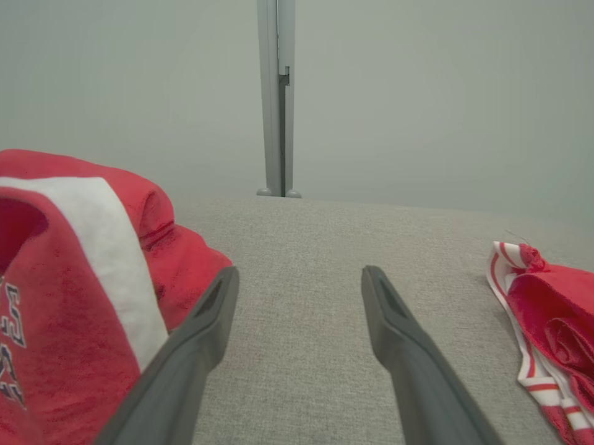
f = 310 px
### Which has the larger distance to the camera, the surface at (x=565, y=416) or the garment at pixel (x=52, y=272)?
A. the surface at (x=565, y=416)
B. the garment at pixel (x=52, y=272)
A. the surface at (x=565, y=416)

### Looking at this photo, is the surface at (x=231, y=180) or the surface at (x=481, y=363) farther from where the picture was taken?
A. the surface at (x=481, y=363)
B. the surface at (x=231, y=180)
B. the surface at (x=231, y=180)

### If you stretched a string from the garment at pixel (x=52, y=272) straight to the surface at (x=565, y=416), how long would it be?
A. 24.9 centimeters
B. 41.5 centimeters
A. 24.9 centimeters

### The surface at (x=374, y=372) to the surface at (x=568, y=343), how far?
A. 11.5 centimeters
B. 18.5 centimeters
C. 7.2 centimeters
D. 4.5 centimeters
A. 11.5 centimeters

